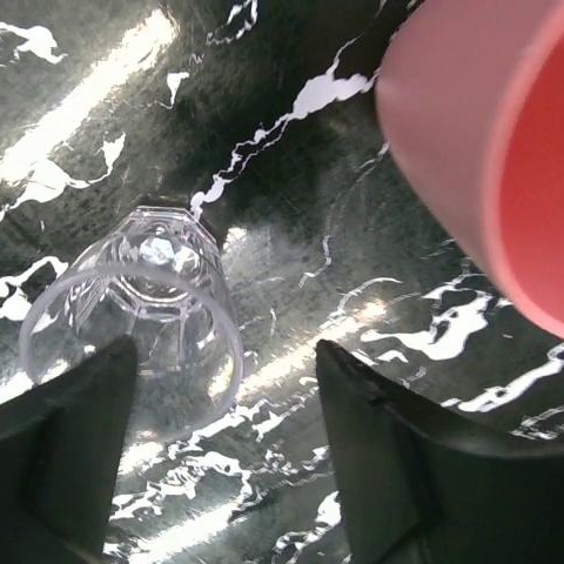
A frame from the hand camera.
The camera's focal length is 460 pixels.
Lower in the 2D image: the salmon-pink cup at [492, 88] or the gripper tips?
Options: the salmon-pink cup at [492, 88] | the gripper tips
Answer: the gripper tips
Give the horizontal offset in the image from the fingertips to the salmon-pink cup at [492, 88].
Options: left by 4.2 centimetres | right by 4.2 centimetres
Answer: right by 4.2 centimetres
